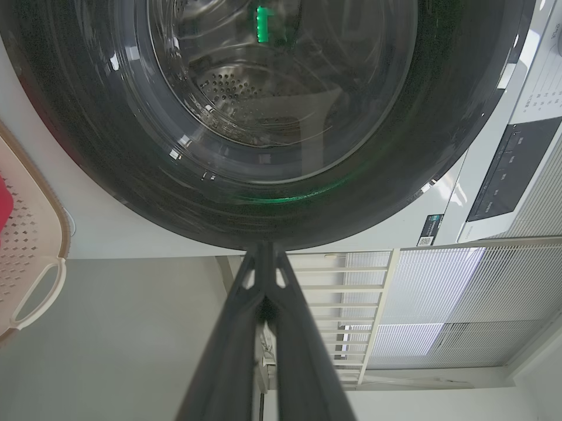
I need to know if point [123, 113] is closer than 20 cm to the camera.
No
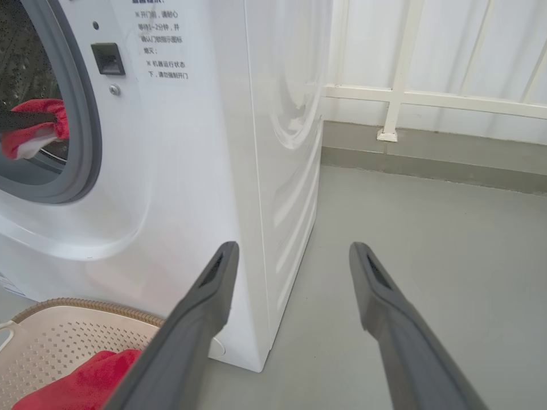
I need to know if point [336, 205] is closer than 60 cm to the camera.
No
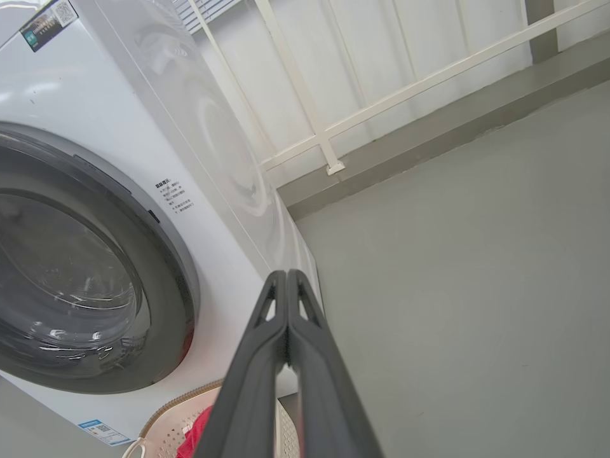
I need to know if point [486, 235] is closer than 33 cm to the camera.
No
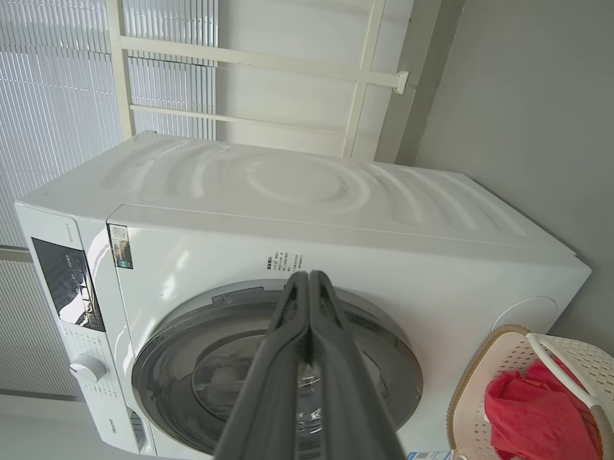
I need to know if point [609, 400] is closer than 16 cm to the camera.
No
